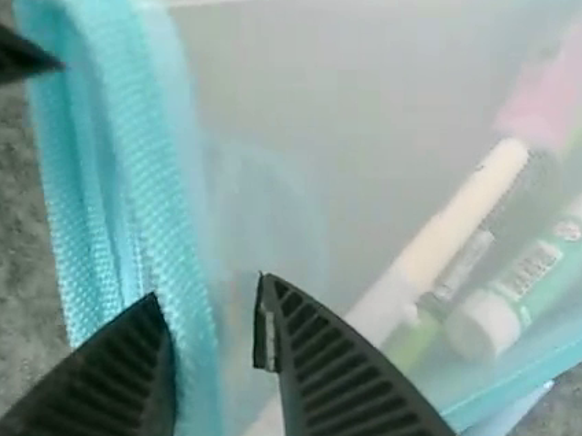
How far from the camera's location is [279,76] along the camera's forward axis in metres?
0.175

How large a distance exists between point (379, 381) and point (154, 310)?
45 millimetres

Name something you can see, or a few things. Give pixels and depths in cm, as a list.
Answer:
- white pen (442, 250): 19.8 cm
- glue stick (538, 268): 21.3 cm

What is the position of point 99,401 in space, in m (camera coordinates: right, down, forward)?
(-0.029, 0.028, 0.094)

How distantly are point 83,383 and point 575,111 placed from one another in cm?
19.8

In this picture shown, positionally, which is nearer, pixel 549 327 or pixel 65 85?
pixel 65 85

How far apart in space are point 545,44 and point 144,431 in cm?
19.7

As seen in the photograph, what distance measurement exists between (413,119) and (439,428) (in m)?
0.124

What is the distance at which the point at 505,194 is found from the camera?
20.9cm

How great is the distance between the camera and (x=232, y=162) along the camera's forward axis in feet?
0.538

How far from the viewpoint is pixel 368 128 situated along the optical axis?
18.9 cm

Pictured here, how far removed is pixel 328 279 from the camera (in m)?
0.183

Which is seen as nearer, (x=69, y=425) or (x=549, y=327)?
(x=69, y=425)

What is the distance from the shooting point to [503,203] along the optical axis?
0.208 metres

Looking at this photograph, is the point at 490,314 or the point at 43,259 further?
the point at 490,314

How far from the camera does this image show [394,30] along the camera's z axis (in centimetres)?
19.5

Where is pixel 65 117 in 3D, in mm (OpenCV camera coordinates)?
(-58, -26, 157)

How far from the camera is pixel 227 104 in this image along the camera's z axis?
0.165 metres
